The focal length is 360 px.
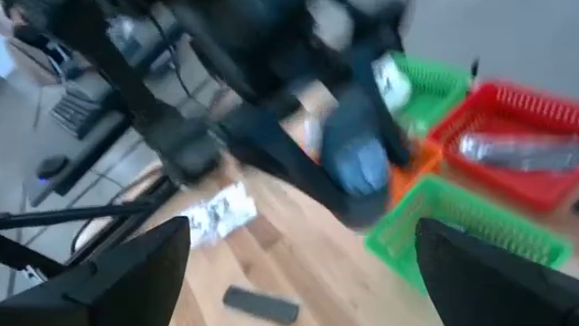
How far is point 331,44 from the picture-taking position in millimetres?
234

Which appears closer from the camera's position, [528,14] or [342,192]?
[342,192]

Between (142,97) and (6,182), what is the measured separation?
147.83 inches

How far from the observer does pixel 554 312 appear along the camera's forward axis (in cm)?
6.2

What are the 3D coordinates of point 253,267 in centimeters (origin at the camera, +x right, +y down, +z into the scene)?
(-5.5, 15.6, 53.1)

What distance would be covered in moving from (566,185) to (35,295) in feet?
1.47

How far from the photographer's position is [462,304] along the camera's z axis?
0.09 meters

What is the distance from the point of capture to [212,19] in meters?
0.23

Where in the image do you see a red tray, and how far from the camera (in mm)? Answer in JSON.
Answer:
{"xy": [534, 147], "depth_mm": 428}

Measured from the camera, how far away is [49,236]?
2.56m

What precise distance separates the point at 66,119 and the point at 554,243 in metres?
1.28

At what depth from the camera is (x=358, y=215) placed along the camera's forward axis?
0.22 meters

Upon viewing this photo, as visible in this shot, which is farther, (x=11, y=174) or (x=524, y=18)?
(x=11, y=174)

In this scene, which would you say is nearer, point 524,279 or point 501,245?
point 524,279

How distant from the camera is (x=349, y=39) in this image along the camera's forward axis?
239 mm

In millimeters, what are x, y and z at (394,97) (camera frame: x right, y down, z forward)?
(162, -102, 567)

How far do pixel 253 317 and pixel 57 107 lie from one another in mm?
1186

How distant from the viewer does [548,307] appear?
0.207ft
